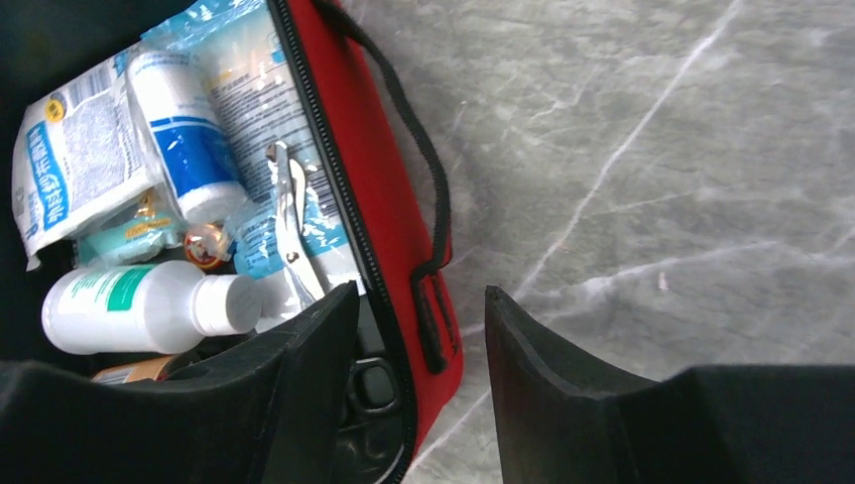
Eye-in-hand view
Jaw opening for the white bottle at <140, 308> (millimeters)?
41

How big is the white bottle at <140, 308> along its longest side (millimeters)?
104

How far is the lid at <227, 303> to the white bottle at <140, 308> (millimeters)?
40

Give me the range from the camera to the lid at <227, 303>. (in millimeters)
201

